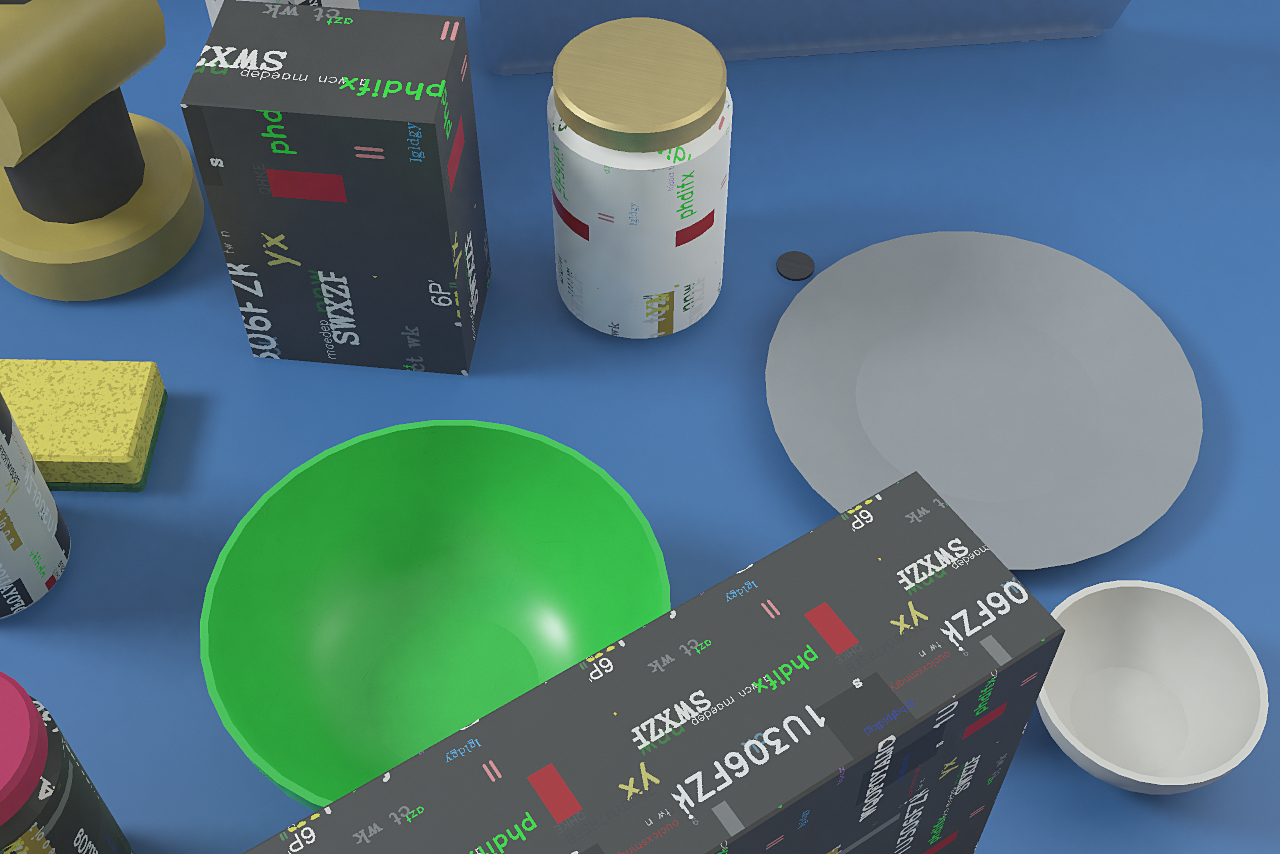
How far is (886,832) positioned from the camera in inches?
16.14

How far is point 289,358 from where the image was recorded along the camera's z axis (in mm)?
783

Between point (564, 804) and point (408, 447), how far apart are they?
1.126 ft

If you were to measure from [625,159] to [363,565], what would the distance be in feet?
0.678

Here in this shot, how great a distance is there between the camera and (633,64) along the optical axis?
2.327 ft

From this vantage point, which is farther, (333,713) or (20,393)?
(20,393)

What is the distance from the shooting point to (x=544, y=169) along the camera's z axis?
86.6cm

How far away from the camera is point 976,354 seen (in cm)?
78.3

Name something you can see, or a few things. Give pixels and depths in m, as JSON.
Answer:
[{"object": "bowl", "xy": [415, 595], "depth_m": 0.696}, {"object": "coin", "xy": [795, 266], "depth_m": 0.820}]

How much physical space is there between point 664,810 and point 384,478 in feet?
1.168

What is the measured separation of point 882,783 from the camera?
1.243 feet

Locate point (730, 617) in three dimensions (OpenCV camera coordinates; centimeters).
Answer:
(2.1, 4.4, 37.9)

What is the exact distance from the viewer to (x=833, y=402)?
0.759m

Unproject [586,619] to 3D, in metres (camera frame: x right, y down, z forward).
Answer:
(-0.022, 0.080, 0.677)

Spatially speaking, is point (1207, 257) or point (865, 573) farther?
point (1207, 257)

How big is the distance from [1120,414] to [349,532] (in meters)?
0.358

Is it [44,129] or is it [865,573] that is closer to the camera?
[865,573]

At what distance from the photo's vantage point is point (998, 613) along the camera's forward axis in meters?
0.379
